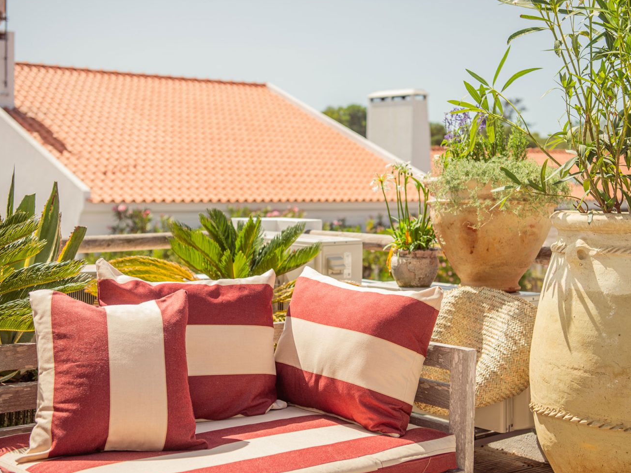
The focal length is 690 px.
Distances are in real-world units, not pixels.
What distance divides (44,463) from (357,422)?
0.95m

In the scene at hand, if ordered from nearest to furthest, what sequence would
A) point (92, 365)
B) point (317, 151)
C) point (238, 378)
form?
1. point (92, 365)
2. point (238, 378)
3. point (317, 151)

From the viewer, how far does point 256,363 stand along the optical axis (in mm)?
2430

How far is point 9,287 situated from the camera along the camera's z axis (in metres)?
2.23

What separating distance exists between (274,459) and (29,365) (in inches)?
34.2

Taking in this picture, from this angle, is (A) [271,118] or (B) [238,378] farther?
(A) [271,118]

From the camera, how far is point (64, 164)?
466 inches

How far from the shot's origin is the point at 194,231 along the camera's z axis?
3.16 meters

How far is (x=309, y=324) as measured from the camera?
244cm

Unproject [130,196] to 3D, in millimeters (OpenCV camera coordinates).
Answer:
(-3029, -650, 11430)

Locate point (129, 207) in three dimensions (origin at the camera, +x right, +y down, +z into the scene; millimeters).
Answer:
(-3032, -480, 11383)

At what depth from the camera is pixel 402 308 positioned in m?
2.29

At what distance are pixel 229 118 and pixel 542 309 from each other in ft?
44.9

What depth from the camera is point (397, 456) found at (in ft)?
6.76

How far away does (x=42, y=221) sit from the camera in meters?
2.82

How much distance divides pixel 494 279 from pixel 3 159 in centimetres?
1128

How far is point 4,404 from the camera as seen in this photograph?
2226 millimetres

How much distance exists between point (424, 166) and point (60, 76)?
828cm

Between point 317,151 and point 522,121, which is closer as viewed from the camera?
point 522,121

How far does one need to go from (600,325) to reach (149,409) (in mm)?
1354

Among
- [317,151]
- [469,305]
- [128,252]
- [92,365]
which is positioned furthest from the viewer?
[317,151]

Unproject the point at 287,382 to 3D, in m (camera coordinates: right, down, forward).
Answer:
(-0.10, 0.52, 2.48)

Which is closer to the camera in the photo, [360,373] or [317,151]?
[360,373]
